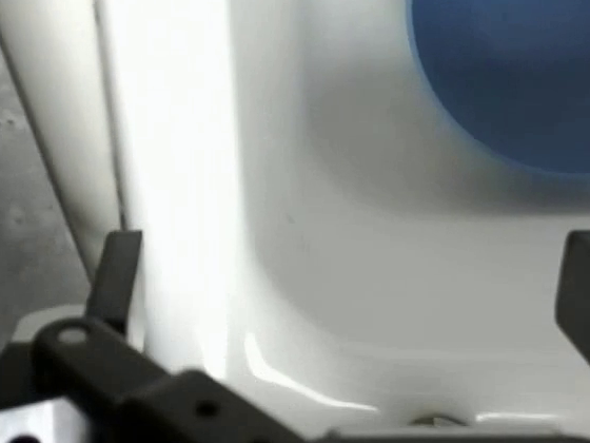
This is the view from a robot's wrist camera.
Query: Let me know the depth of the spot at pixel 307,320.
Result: 11.8 inches
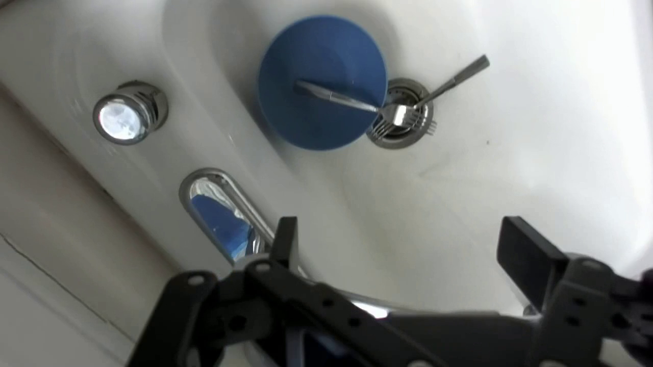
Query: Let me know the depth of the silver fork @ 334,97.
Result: 21.1 inches
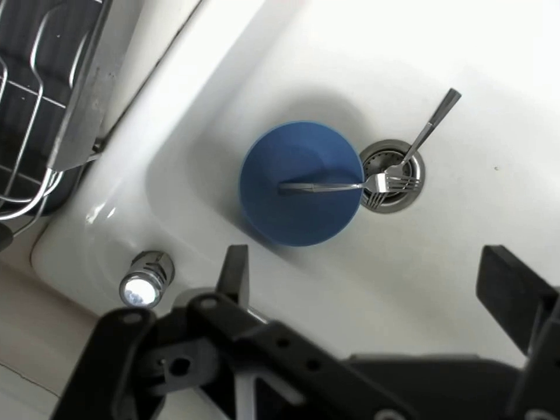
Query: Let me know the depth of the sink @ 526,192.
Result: 25.3 inches
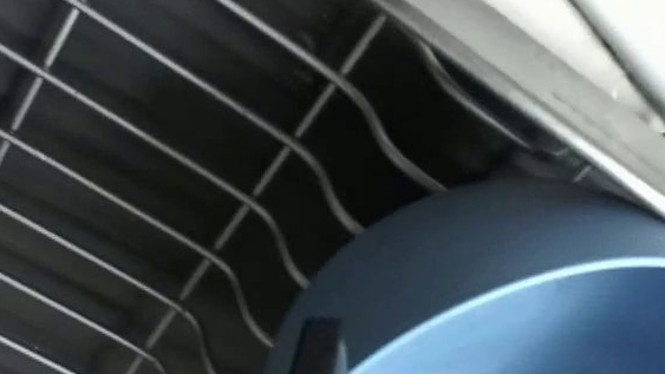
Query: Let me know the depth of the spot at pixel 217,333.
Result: 14.8 inches
